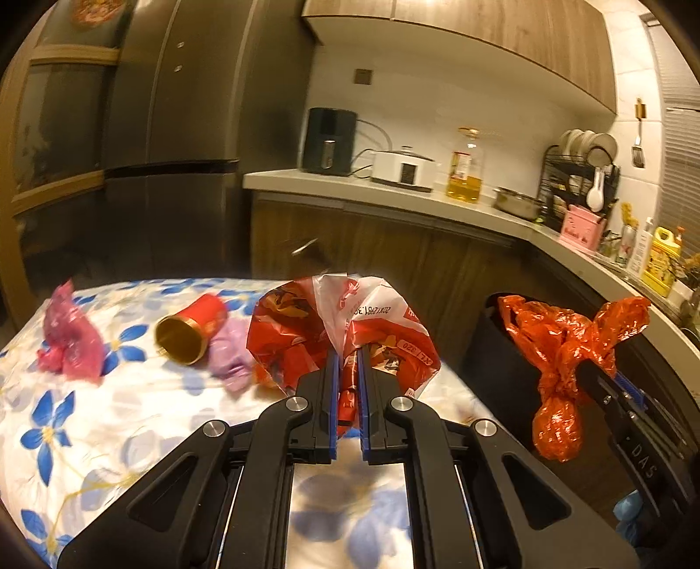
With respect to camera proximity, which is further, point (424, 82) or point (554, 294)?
point (424, 82)

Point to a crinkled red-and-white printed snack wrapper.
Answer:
[346,324]

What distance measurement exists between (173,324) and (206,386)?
0.077m

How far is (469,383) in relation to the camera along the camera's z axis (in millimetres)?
338

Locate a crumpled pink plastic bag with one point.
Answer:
(70, 346)

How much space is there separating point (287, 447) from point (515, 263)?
3.217 feet

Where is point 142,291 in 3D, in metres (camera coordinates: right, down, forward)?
(-0.360, 0.009, 0.373)

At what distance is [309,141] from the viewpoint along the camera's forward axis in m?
1.015

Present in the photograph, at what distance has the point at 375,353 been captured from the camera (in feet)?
0.414

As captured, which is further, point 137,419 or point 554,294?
point 554,294

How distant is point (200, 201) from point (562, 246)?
107.4cm

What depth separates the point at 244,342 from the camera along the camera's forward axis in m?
0.259

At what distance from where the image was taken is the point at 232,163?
71.7 centimetres

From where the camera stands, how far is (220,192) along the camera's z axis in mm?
717

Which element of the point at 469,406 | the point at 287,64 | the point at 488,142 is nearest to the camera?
the point at 469,406

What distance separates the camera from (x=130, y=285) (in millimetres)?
398

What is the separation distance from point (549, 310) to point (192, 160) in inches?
36.07

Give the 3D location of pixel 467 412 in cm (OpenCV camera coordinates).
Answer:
(14.0, 14.8, 27.1)

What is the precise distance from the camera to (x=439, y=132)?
44.94 inches
